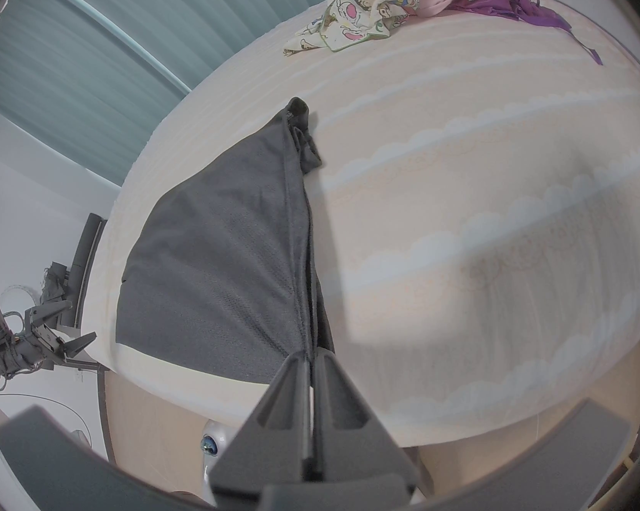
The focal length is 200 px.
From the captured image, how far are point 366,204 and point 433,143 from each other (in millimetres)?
66

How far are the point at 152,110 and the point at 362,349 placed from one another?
2104 mm

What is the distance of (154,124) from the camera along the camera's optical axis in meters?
1.176

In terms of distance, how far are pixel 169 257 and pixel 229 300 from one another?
109mm

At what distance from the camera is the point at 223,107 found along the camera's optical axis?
0.327 m

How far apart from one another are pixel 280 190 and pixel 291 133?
0.183 ft

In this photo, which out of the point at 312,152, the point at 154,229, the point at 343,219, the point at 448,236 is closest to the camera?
the point at 448,236

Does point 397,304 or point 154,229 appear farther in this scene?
point 154,229

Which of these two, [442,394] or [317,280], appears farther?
[317,280]

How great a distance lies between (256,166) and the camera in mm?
161

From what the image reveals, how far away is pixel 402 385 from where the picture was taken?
82 millimetres

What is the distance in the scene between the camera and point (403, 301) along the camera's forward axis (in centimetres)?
9.5

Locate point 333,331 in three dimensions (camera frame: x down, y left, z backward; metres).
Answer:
(0.041, -0.007, -0.105)

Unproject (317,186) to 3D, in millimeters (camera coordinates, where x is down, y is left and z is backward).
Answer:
(-51, 2, -141)

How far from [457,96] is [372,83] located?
8.5 centimetres

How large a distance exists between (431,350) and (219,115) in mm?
475

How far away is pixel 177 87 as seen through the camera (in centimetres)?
98.4

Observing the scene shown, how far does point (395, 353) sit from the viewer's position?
0.089 m

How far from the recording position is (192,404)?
13.4cm

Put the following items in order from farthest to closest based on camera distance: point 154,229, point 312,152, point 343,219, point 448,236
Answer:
1. point 154,229
2. point 312,152
3. point 343,219
4. point 448,236

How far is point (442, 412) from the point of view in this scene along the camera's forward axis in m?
0.071

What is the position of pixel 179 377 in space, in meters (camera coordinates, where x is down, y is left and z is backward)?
(0.117, 0.131, -0.143)
